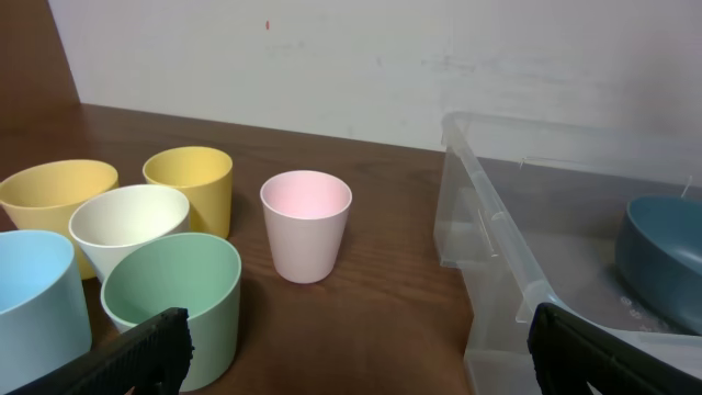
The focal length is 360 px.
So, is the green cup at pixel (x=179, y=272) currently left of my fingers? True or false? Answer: true
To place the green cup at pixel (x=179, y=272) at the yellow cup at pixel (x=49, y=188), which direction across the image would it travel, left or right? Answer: left
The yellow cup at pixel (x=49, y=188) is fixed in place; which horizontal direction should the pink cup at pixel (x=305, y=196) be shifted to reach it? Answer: left
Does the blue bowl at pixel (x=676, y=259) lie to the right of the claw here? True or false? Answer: true
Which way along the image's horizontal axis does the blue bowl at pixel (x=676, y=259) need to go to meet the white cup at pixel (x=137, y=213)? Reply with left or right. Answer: left
